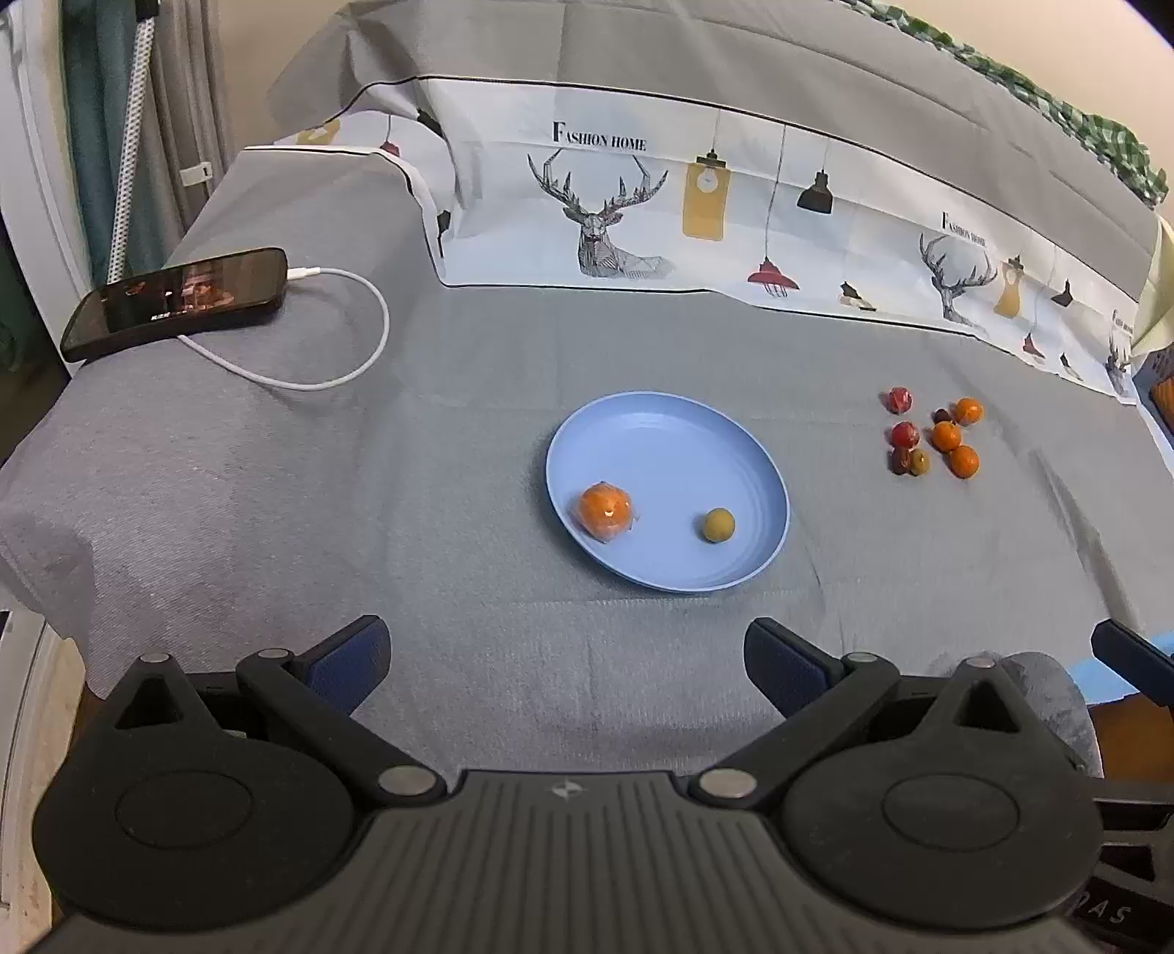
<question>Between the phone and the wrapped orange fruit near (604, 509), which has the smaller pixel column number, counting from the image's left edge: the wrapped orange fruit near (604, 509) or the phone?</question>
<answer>the phone</answer>
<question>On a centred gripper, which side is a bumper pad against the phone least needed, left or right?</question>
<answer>right</answer>
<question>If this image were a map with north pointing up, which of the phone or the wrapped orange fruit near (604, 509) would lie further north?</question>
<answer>the phone</answer>
